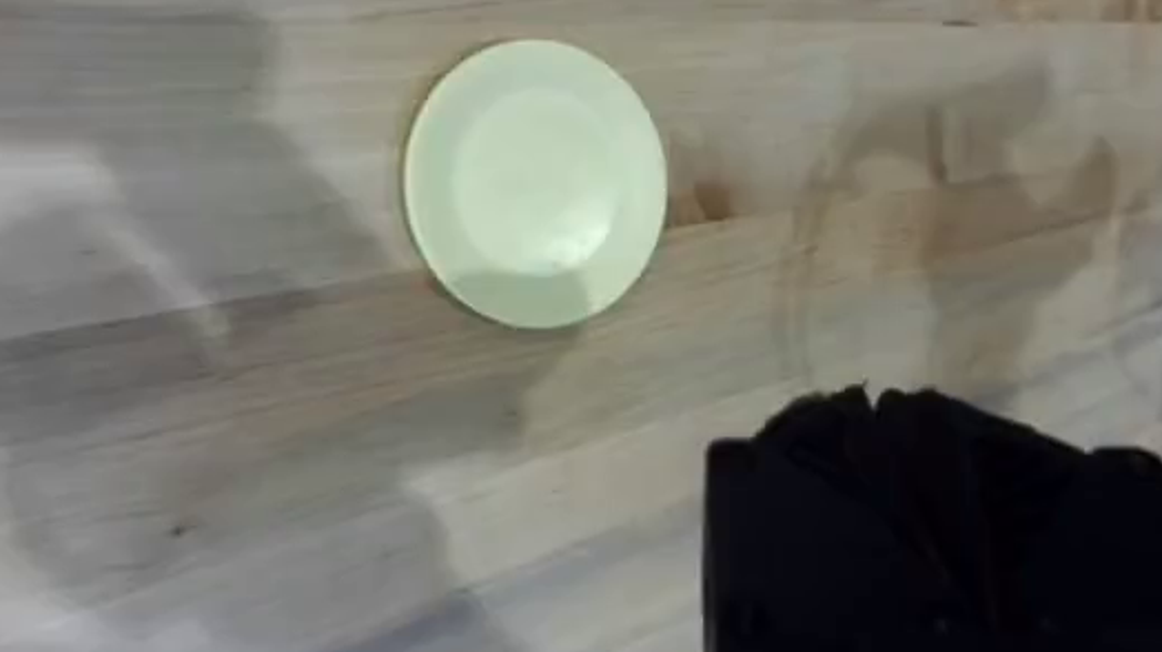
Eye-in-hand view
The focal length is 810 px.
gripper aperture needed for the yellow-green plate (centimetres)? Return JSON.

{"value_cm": 11.3}

